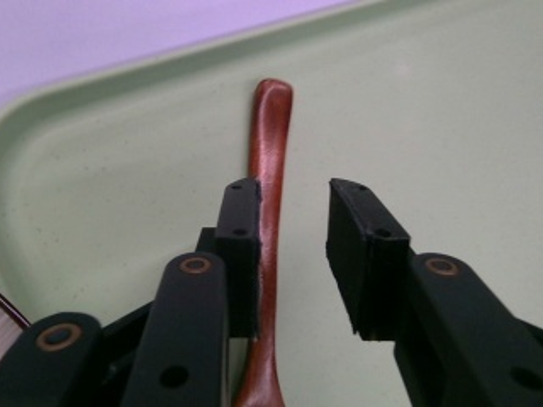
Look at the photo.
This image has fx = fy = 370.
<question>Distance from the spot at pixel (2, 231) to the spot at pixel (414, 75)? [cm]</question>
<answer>~19.2 cm</answer>
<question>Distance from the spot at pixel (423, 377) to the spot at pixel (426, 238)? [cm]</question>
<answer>~11.6 cm</answer>
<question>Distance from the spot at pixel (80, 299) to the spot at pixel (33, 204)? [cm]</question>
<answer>~3.4 cm</answer>
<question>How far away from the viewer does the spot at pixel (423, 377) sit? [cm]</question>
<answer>~6.9 cm</answer>
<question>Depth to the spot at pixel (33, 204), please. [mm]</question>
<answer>~114 mm</answer>
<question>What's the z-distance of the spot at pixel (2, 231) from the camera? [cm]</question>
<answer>~10.7 cm</answer>
